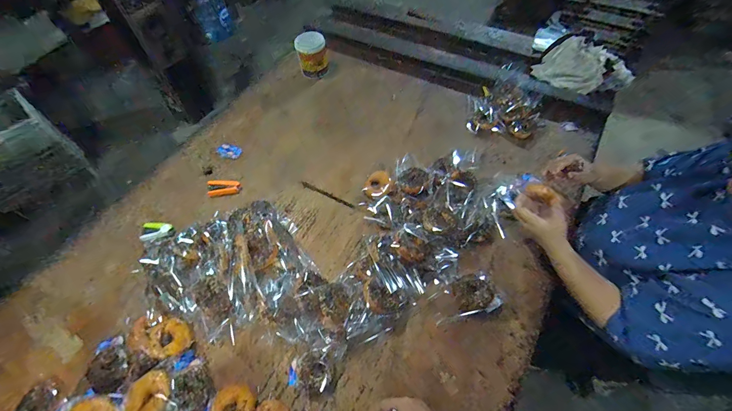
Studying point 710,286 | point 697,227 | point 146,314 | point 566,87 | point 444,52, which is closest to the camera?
point 710,286

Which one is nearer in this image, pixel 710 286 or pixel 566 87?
pixel 710 286

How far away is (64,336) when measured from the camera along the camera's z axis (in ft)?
2.76

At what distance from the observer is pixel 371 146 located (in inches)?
46.10

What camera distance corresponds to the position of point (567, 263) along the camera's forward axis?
2.438ft

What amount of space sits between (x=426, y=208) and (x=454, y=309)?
272 millimetres

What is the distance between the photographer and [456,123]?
1.21 metres

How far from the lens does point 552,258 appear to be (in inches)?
29.94

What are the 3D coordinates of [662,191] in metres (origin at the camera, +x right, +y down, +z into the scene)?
(0.739, -0.035, 0.831)

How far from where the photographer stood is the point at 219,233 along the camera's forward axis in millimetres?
877

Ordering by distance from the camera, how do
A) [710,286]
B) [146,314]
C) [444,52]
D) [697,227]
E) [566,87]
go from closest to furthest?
1. [710,286]
2. [697,227]
3. [146,314]
4. [566,87]
5. [444,52]

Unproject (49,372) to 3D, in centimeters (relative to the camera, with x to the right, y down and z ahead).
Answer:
(-74.7, 39.5, 78.5)

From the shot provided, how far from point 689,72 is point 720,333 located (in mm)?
648

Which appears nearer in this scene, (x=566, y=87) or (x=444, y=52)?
(x=566, y=87)

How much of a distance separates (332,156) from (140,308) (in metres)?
0.68

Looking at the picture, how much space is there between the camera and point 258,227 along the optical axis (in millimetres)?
853

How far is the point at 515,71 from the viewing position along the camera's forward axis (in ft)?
3.90

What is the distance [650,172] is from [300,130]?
104.5cm

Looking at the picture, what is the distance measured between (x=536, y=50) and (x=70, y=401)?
1.67 meters

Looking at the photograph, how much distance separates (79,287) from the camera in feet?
2.96

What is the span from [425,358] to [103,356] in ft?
2.45

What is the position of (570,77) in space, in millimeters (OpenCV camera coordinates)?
(707, -442, 1152)

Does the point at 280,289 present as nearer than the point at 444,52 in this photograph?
Yes
